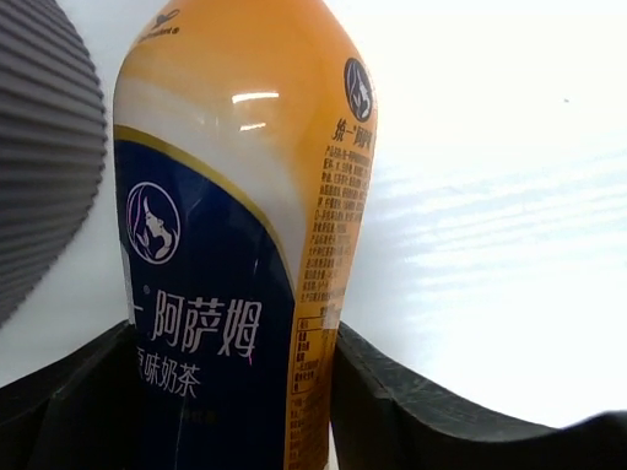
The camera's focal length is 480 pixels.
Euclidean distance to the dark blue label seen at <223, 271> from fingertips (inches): 2.3
